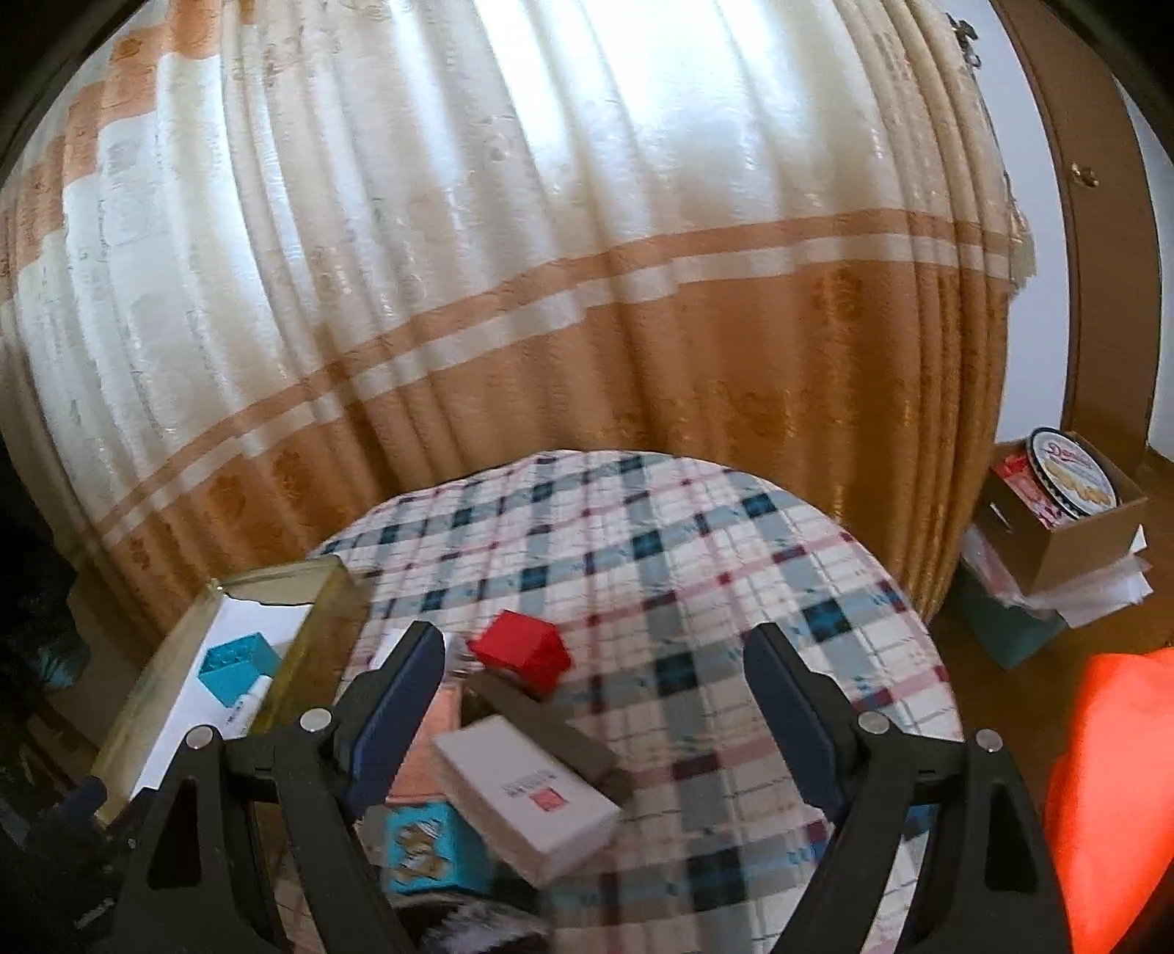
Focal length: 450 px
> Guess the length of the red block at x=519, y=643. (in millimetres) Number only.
47
